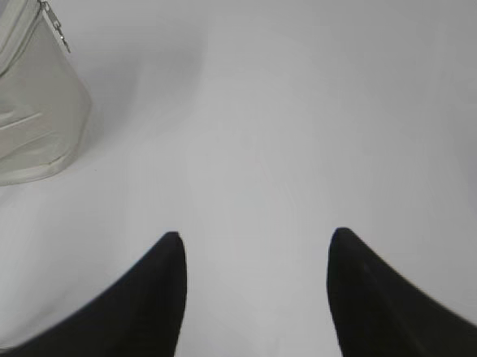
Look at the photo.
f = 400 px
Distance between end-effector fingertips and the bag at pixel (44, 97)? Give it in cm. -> 36.3 centimetres
